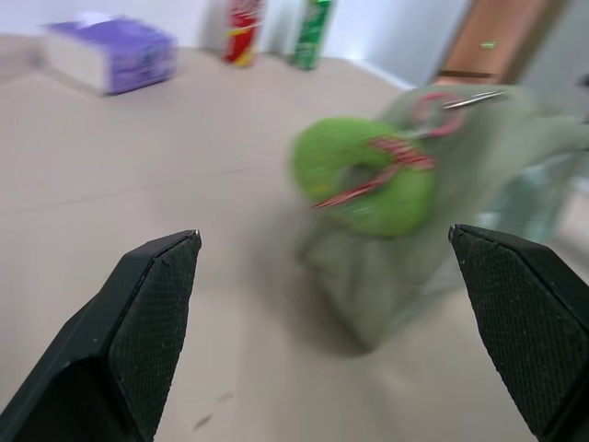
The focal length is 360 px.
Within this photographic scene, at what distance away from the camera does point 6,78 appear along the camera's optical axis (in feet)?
1.327

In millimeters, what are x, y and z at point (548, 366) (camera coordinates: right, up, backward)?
(45, -26, -64)

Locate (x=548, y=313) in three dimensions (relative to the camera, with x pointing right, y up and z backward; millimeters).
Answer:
(45, -16, -64)

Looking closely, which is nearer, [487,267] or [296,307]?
[487,267]

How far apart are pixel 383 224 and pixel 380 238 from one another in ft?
0.045

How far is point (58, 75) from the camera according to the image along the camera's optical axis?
445mm

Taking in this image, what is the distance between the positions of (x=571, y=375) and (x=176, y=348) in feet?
0.252

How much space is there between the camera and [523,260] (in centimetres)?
7.3

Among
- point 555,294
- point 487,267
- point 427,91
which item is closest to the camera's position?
point 555,294

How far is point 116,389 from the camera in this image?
0.059 metres

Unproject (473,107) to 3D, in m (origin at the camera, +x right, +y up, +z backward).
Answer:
(0.097, 0.063, -0.196)

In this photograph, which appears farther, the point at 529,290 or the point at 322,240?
the point at 322,240

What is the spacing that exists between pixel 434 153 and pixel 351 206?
5.5cm

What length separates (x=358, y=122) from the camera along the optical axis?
0.201m

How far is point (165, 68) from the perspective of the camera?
502 millimetres

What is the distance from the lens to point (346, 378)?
21.6 centimetres

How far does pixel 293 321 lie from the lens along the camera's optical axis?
239 mm

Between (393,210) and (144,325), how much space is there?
159 millimetres

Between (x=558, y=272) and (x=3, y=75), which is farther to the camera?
(x=3, y=75)

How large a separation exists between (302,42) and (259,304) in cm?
62.6

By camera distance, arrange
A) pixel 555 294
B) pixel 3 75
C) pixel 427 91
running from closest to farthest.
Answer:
pixel 555 294, pixel 427 91, pixel 3 75

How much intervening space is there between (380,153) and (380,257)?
62 mm

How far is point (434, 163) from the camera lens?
0.661 feet
